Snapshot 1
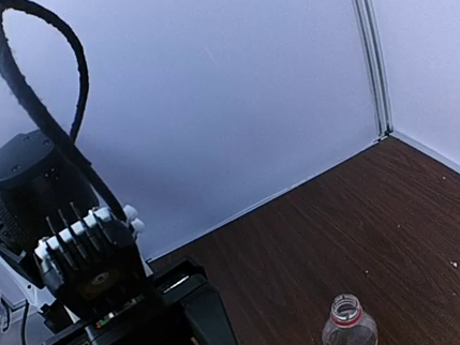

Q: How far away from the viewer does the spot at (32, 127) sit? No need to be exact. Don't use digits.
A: five hundred seventy-seven millimetres
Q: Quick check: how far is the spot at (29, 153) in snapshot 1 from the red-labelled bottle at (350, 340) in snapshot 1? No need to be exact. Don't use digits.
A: three hundred thirty-two millimetres
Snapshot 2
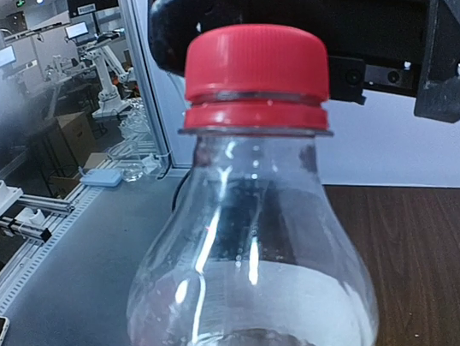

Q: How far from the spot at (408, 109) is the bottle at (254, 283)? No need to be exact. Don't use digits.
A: six hundred thirty-two millimetres
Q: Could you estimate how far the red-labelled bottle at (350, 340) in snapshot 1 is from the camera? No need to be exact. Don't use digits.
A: three hundred thirty millimetres
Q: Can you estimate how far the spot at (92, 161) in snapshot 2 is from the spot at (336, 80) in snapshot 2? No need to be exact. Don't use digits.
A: one thousand seven hundred forty-seven millimetres
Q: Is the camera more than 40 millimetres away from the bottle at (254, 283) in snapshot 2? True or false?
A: true
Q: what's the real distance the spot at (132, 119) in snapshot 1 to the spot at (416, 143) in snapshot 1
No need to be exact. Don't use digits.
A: five hundred ninety-nine millimetres
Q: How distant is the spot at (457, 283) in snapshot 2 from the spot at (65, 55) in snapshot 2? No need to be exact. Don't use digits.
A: four thousand one hundred three millimetres
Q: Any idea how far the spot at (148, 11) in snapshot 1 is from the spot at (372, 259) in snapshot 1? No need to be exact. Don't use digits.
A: five hundred fifty-three millimetres
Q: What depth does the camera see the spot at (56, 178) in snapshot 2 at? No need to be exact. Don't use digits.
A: one thousand five hundred ninety-seven millimetres
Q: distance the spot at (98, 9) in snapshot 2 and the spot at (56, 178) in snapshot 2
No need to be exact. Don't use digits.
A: one thousand two hundred seventy-nine millimetres
